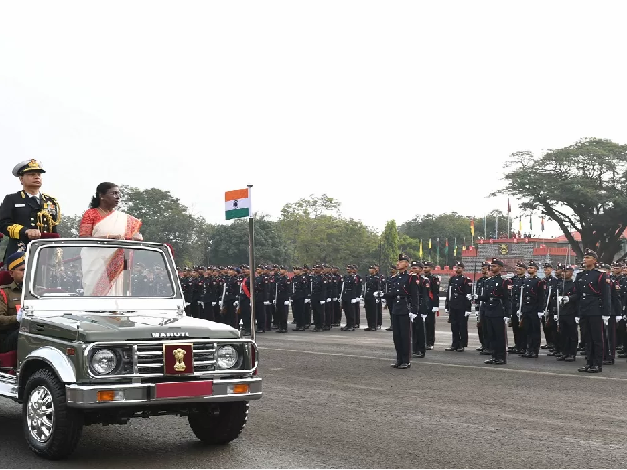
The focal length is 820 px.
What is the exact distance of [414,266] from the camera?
17.6 metres

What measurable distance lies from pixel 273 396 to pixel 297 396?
0.29 meters

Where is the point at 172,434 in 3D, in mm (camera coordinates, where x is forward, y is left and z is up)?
(7604, 1301, -1845)

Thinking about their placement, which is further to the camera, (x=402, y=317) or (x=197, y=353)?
(x=402, y=317)

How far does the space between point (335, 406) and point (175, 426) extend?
6.77 feet

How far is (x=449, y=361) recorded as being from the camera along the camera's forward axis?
1526cm

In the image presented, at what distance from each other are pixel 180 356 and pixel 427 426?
301cm

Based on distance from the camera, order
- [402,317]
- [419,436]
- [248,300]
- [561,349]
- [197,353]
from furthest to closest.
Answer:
1. [248,300]
2. [561,349]
3. [402,317]
4. [419,436]
5. [197,353]

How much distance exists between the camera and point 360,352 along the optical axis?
55.5 ft

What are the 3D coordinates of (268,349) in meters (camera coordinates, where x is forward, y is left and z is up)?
(17.38, 0.95, -2.42)

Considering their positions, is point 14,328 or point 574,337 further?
point 574,337

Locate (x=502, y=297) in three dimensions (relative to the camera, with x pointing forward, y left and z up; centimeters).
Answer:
(1551, -355, -118)

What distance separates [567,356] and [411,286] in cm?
373

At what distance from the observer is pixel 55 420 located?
6.03 metres

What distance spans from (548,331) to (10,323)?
1353 cm

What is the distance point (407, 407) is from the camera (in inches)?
370

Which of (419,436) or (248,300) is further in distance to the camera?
(248,300)

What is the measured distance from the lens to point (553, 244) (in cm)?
6553

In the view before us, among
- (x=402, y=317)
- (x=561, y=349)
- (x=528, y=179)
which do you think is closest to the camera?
(x=402, y=317)

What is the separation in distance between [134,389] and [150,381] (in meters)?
0.20

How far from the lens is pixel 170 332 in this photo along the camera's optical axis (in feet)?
20.7

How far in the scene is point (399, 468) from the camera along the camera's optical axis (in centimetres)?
625

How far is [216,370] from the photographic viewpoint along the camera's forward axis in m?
6.45
